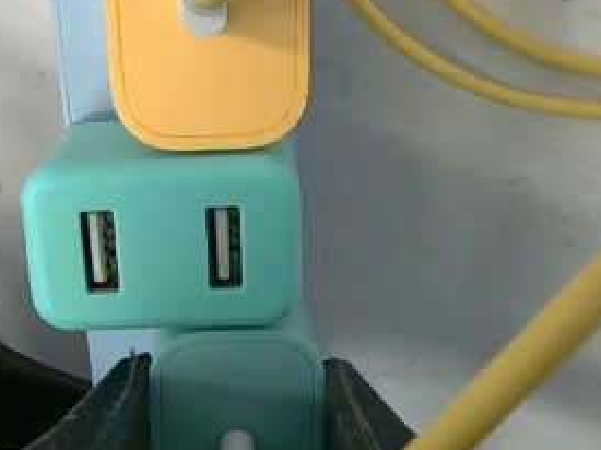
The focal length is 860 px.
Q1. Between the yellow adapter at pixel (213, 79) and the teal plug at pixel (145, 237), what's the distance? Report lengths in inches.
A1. roughly 0.9 in

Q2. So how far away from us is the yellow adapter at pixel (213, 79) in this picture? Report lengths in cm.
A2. roughly 11.6 cm

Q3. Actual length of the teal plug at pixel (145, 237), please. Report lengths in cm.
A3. roughly 3.9 cm

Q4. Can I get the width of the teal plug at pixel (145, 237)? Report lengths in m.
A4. roughly 0.025 m

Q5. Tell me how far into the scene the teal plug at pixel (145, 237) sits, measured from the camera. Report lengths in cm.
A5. roughly 12.2 cm

